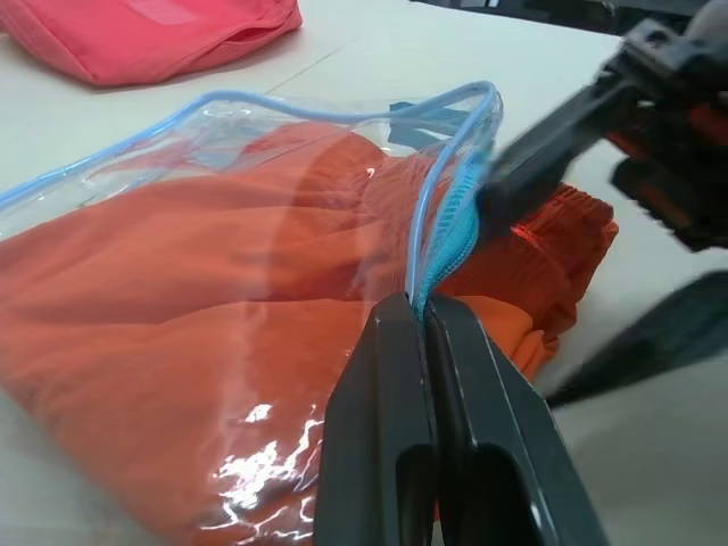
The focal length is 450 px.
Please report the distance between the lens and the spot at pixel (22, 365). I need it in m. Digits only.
0.137
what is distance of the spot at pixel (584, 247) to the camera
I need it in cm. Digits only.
17.5
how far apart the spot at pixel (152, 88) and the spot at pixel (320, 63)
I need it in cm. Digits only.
16.0
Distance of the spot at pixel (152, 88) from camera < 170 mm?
No
